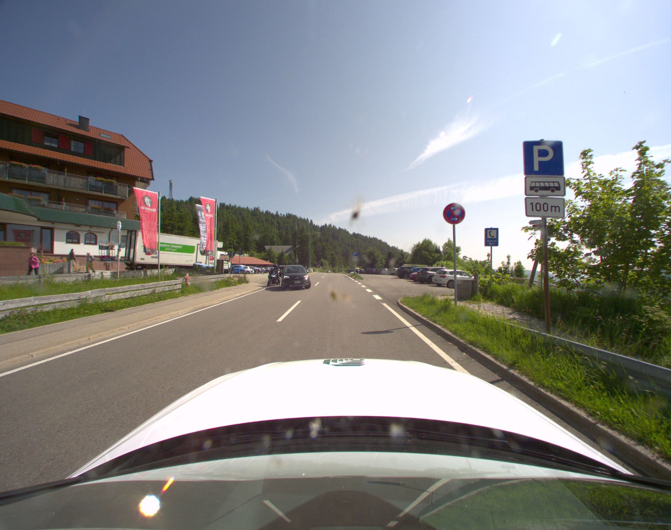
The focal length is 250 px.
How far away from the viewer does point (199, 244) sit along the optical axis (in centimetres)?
2383

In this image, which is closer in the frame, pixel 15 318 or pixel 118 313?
pixel 15 318

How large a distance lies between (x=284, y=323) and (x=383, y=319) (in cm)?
270

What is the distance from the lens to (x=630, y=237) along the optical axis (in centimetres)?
601

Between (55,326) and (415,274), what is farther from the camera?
(415,274)

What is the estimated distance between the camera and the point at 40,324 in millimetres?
6256

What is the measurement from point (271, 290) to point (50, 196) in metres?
27.4

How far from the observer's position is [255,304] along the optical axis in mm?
10076

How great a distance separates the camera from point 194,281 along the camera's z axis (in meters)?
15.9

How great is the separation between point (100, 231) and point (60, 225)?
2.89 m

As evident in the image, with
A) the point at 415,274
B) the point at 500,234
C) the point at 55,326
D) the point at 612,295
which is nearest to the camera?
the point at 612,295

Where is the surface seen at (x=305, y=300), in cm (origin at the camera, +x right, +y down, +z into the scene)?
(-152, 161, 1100)

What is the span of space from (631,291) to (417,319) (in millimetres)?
5075

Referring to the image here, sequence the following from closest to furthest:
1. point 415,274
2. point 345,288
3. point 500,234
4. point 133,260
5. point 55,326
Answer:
point 55,326
point 500,234
point 345,288
point 133,260
point 415,274

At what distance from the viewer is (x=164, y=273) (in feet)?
57.0

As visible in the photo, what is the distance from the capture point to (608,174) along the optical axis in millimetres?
6396

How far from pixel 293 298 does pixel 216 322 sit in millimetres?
4780

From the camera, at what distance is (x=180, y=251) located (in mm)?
22447

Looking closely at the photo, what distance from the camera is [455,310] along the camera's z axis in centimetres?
607

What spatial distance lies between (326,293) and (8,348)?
10.4m

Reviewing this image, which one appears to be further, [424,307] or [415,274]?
[415,274]

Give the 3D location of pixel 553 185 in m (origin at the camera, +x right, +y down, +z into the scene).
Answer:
(3.39, -1.23, 3.99)

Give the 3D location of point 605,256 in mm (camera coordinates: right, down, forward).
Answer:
(6302, -155, 5961)
